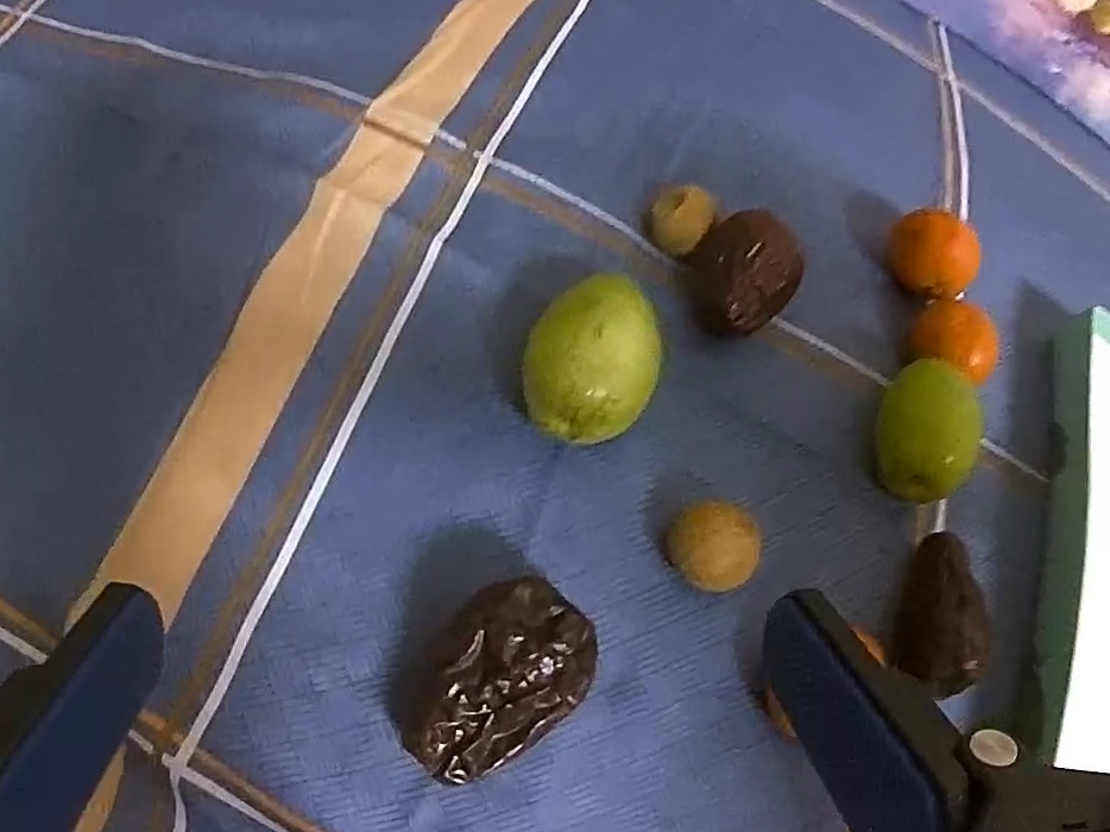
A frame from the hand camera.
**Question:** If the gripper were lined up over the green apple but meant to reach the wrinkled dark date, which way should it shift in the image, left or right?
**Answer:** left

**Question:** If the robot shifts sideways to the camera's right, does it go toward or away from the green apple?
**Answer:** toward

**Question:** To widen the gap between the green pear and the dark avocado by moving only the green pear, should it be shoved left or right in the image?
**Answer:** left

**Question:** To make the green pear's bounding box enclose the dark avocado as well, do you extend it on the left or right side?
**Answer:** right

